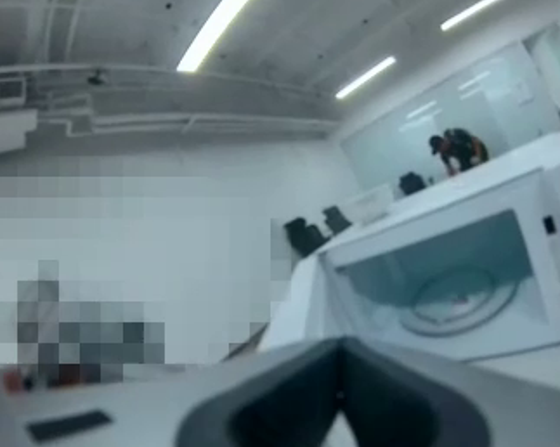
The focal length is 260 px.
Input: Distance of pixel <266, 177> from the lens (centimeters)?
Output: 423.9 centimeters
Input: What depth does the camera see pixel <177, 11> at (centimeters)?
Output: 236.8 centimeters
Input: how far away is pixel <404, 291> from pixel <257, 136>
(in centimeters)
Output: 429.0 centimeters
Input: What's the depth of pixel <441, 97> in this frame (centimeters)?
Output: 397.8 centimeters
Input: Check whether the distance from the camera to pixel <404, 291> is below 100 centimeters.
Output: yes
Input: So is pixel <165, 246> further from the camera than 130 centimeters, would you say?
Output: yes
